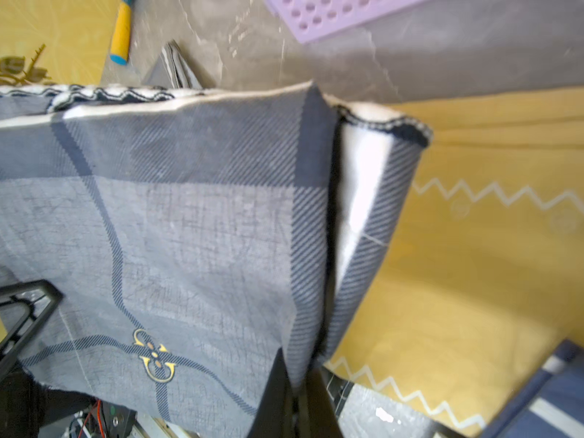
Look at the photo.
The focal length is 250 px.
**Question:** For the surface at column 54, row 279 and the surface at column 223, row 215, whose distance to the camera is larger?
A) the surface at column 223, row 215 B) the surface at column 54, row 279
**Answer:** B

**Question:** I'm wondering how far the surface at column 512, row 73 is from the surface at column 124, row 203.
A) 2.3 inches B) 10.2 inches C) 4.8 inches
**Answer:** B

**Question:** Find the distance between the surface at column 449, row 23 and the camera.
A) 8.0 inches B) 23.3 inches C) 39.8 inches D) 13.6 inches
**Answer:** A

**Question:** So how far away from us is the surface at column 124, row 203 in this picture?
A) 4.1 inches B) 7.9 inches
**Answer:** A

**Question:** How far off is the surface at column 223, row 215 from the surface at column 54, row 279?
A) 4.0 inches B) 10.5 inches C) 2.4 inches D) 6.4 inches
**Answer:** D

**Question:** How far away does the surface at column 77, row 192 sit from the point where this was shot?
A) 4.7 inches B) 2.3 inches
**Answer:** A

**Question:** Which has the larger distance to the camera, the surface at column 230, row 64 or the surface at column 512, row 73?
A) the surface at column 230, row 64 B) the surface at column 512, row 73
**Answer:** A

